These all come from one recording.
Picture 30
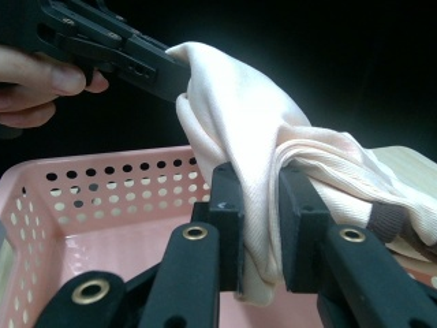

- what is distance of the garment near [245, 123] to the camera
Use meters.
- 0.119 meters
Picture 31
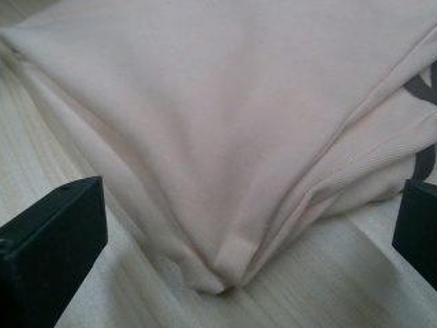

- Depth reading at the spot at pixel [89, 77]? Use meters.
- 0.100 meters
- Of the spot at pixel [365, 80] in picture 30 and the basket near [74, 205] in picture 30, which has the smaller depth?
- The basket near [74, 205] in picture 30
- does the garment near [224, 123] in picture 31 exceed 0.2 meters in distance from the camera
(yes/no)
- No
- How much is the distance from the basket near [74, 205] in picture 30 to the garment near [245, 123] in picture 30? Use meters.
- 0.214 meters
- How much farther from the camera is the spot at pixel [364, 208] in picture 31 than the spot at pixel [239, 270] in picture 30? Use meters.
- 0.027 meters
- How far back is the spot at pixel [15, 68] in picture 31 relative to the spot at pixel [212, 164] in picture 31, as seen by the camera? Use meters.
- 0.067 meters
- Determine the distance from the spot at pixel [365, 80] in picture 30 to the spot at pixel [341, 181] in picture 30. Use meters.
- 1.259 meters
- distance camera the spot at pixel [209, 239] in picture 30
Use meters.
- 0.067 meters
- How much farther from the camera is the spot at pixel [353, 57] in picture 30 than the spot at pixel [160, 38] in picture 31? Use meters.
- 0.989 meters
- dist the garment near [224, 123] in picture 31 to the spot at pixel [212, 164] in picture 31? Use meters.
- 0.014 meters
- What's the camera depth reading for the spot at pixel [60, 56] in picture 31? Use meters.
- 0.109 meters
